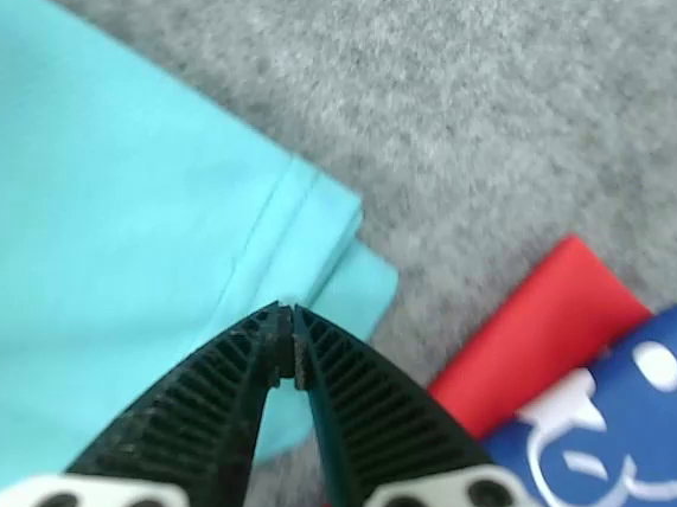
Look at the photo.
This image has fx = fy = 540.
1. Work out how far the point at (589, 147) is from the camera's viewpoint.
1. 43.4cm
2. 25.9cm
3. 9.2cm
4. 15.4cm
4.
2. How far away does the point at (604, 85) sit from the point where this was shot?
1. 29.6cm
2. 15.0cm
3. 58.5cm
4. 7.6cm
2.
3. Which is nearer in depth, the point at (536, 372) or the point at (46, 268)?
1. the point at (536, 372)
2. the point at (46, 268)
2.
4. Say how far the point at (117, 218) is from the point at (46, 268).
2.1cm
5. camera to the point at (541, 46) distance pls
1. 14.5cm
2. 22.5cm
1.
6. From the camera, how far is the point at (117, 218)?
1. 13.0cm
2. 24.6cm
1.
